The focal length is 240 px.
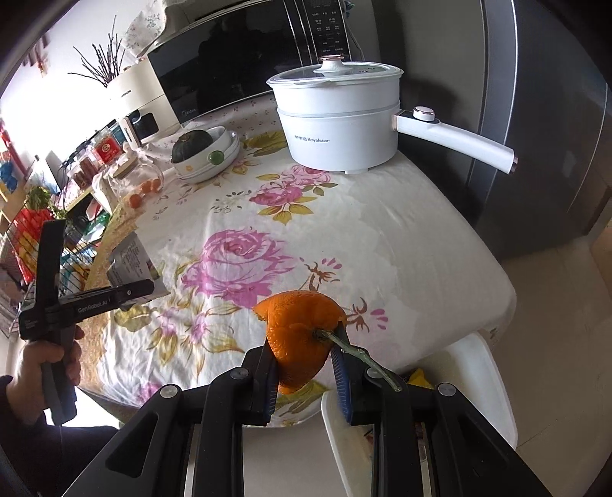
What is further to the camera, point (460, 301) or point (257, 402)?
point (460, 301)

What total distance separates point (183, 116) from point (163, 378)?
0.58 m

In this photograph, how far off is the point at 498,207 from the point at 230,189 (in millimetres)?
541

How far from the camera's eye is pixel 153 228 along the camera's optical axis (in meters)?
0.43

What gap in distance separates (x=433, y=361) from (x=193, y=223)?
0.50 meters

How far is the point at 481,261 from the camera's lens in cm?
24.4

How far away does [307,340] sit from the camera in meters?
0.10

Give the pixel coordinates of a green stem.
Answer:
(357, 353)

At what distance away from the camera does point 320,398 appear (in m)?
0.25

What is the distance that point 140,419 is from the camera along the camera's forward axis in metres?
0.05

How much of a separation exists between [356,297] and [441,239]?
145 millimetres

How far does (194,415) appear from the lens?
0.201 feet

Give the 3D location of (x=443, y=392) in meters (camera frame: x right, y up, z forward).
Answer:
(0.046, -0.042, 0.062)

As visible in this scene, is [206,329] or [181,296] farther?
[181,296]

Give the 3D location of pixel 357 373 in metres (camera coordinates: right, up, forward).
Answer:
(0.018, -0.037, 0.078)

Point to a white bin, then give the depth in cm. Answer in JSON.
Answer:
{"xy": [474, 382], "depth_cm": 25.0}

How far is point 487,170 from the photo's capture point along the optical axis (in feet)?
1.00

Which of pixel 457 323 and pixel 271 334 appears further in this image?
pixel 457 323

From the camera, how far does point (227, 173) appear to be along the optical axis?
1.550ft

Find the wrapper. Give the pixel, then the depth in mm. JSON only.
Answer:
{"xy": [128, 260], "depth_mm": 217}
